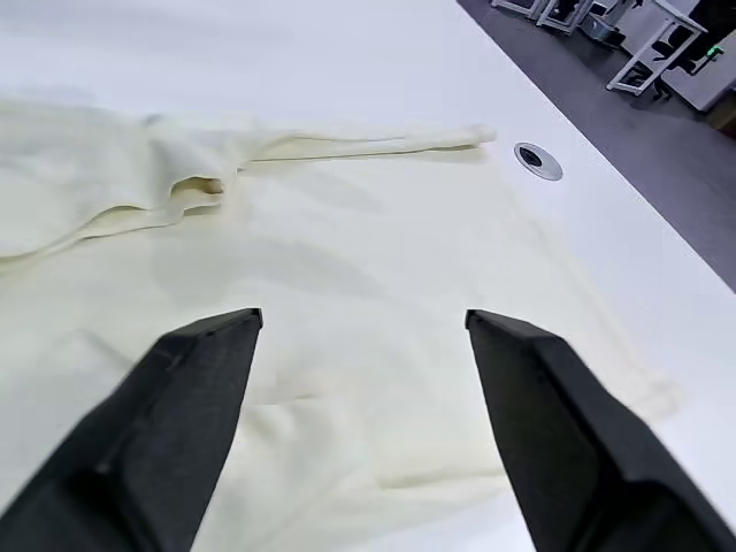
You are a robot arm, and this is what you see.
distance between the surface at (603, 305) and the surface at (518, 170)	160 millimeters
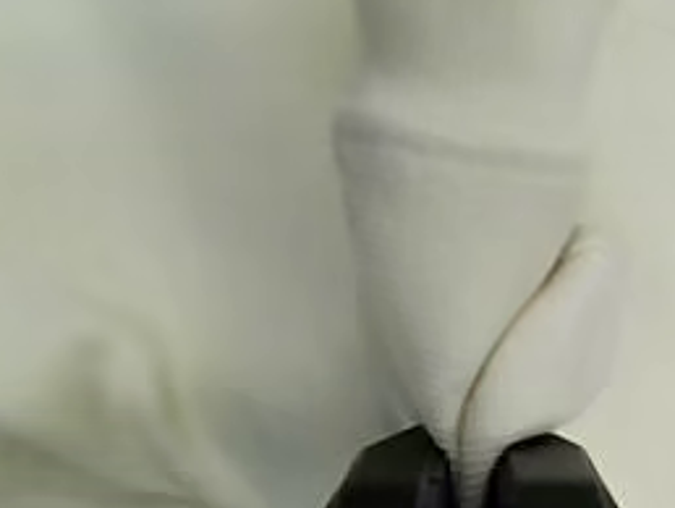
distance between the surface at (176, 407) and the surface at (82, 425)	16 millimeters
